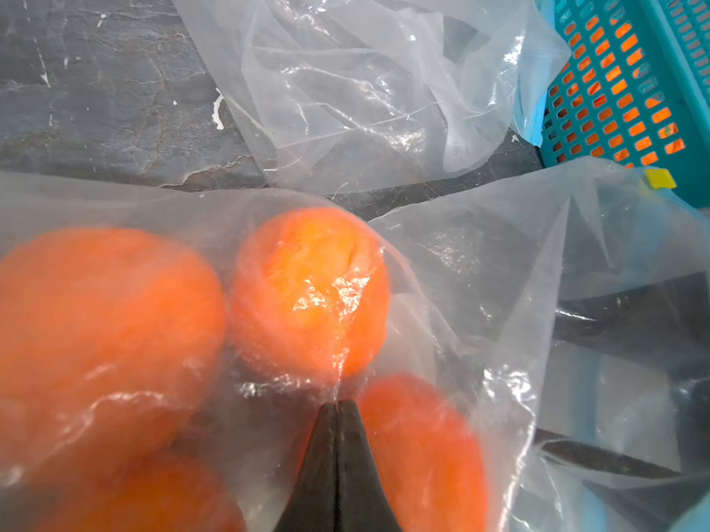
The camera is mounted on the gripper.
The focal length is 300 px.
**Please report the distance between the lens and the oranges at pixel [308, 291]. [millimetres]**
103mm

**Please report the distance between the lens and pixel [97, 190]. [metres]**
0.127m

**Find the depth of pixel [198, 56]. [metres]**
0.162m

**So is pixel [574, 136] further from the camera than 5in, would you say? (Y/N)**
Y

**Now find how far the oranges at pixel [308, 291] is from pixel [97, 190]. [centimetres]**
11.1cm

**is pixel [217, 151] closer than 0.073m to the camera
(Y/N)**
N

